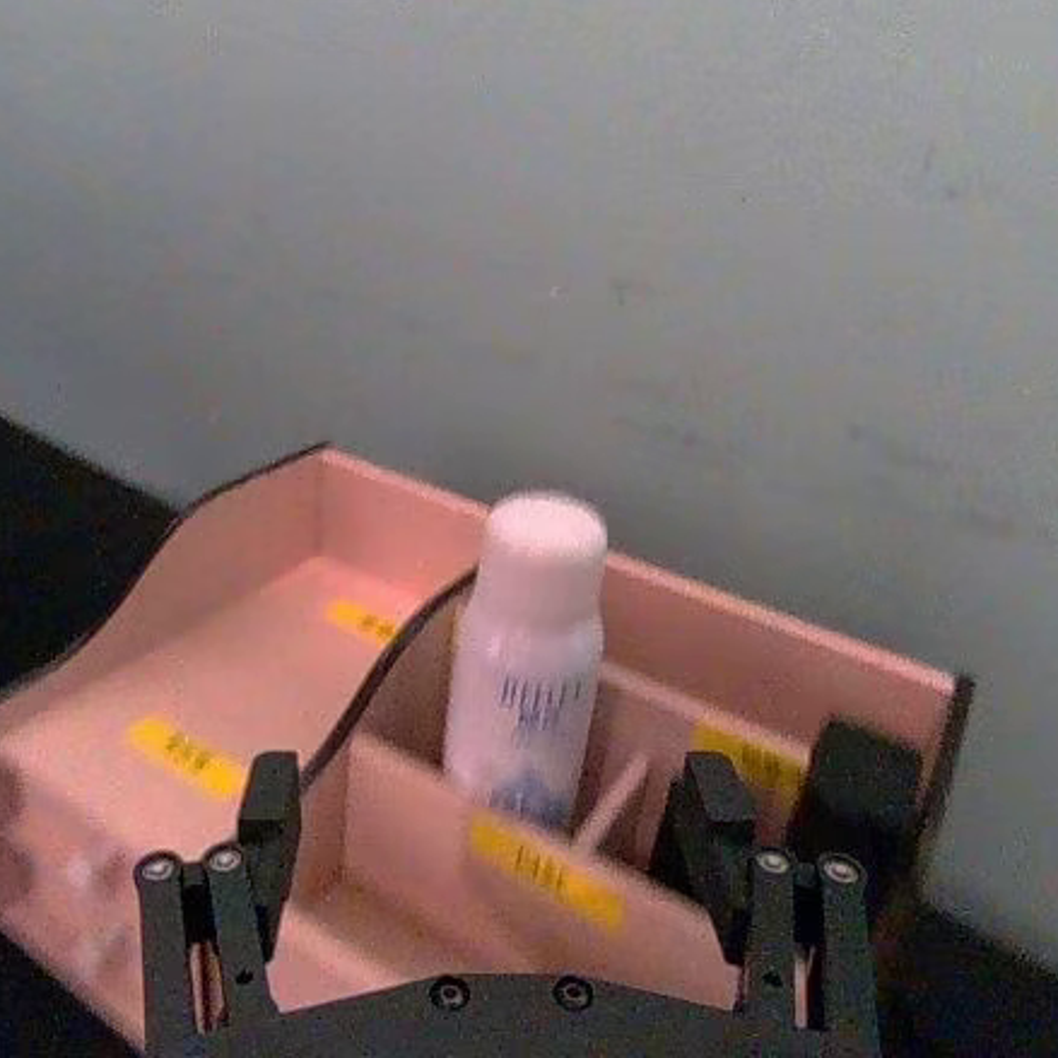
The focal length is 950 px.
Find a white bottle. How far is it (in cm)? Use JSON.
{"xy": [531, 625], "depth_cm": 26.4}
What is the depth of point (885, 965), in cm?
23.2
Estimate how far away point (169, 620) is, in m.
0.379
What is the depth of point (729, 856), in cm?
14.1
